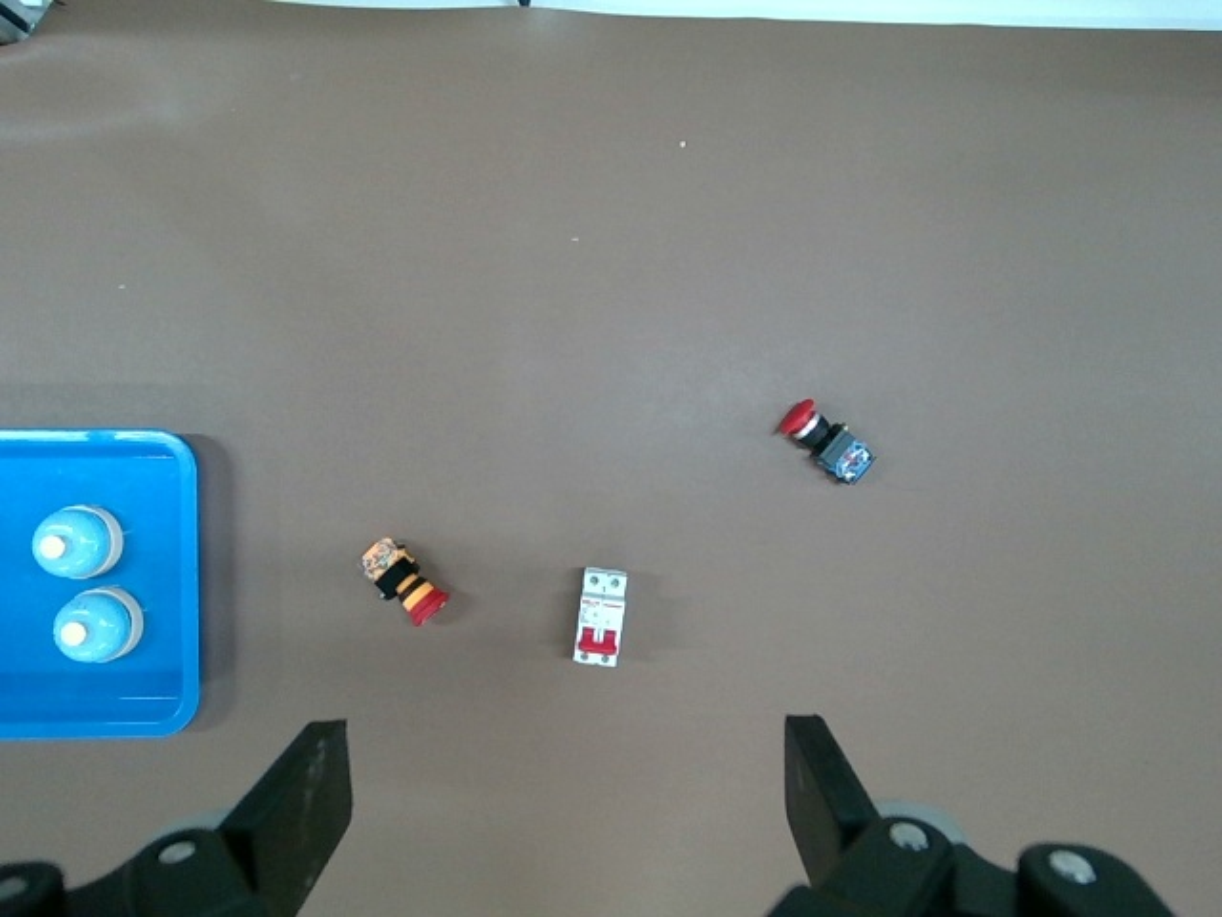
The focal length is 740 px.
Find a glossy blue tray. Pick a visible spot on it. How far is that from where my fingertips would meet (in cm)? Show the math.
Where the fingertips would meet: at (566, 730), depth ≈ 16.4 cm
Glossy blue tray: at (134, 472), depth ≈ 65.1 cm
Forward = object depth - fingertip depth = 65.1 - 16.4 = 48.7 cm
Right of the fingertips ≈ -41.6 cm
Down from the fingertips ≈ -5.0 cm
Total distance = √(forward² + right² + down²) = √(48.7² + (-41.6)² + (-5.0)²) = 64.2 cm
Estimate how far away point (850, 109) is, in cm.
65.4
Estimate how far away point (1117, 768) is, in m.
0.66
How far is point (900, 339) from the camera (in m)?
0.66
